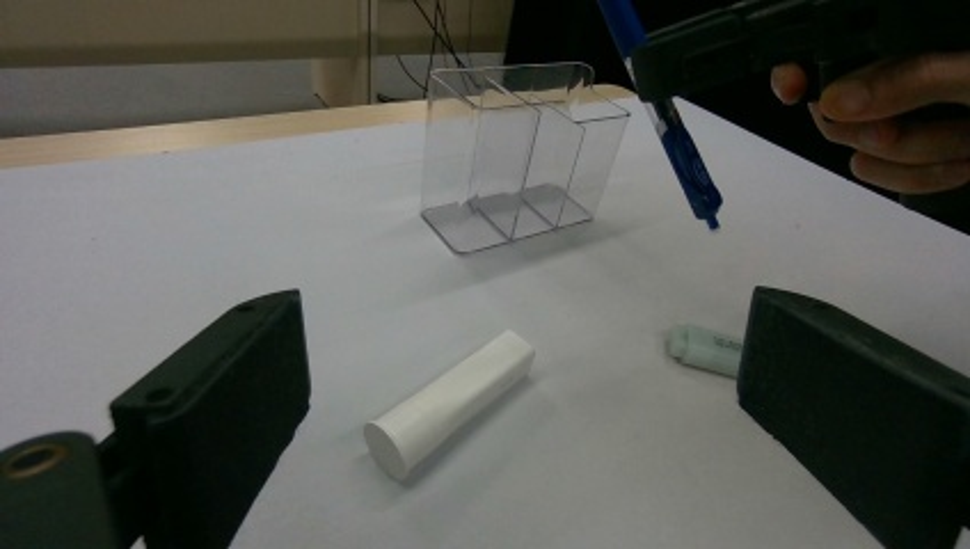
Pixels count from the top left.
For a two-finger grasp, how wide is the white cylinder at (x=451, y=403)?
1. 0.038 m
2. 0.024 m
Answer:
2
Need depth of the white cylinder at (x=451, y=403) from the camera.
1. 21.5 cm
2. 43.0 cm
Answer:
1
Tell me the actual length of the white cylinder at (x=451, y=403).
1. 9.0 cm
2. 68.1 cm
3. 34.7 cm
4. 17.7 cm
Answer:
1
